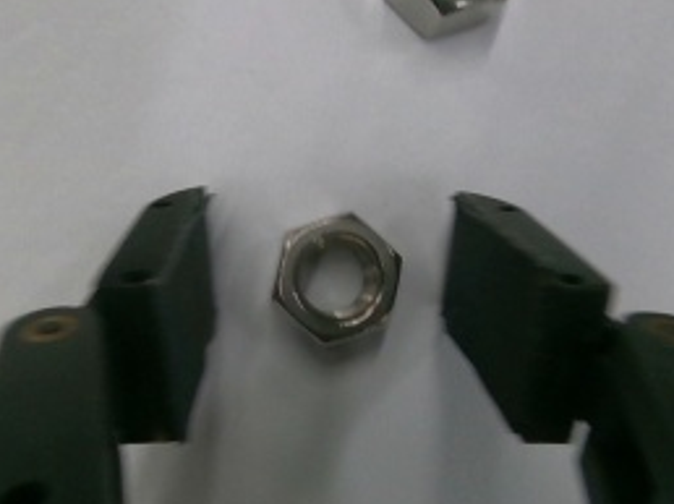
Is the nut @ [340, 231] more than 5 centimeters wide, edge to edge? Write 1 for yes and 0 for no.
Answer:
0
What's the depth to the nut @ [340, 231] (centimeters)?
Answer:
9.9
